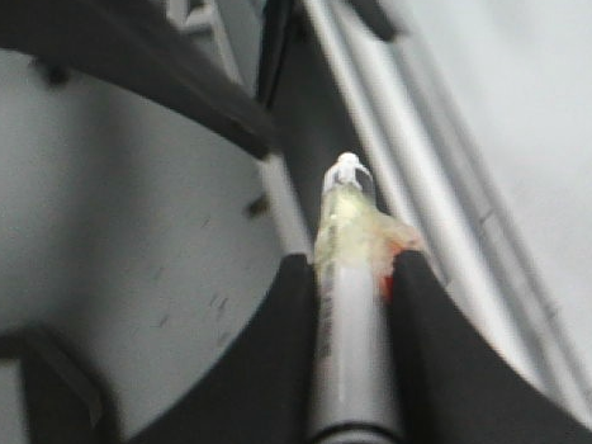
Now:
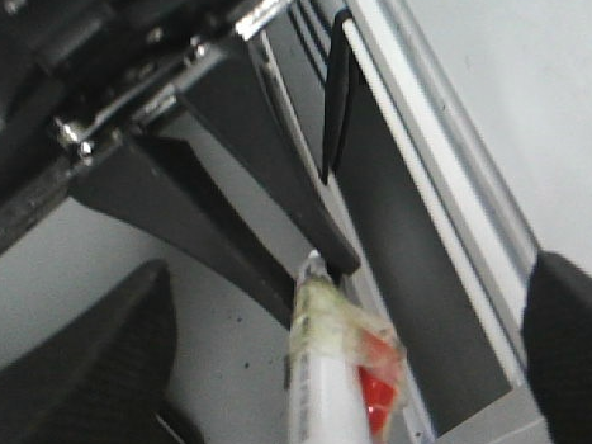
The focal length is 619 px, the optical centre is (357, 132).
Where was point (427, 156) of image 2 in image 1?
[361, 75]
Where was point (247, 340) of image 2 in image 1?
[166, 295]
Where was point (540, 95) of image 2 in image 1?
out of view
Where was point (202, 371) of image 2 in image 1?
[116, 325]
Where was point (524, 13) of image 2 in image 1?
out of view
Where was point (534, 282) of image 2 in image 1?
on the gripper
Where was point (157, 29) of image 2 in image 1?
out of view
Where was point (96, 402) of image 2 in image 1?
on the gripper
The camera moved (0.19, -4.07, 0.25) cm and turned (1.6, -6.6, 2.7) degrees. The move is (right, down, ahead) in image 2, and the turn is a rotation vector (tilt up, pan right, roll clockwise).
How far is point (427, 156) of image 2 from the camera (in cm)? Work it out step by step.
Match in image 1: (361, 75)
Lens distortion: small
Without the rotation = (361, 75) rotated by (-1.6, 6.6, -2.7) degrees = (430, 90)
Disparity in y = 90 − 156 = -66 px
Pixels from centre = 90 − 132 = -42 px
Depth = (focal length × move down − pixels from centre × move ahead) ÷ disparity = (619 × (-4.07) − (-42) × 0.25) ÷ (-66) = (-2519.33 − (-10.5)) ÷ (-66) = -2508.83 ÷ (-66) = 38.0 cm
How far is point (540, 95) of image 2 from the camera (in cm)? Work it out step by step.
Match in image 1: out of view, so can't triangulate
Estimated depth ≈ 25.5 cm
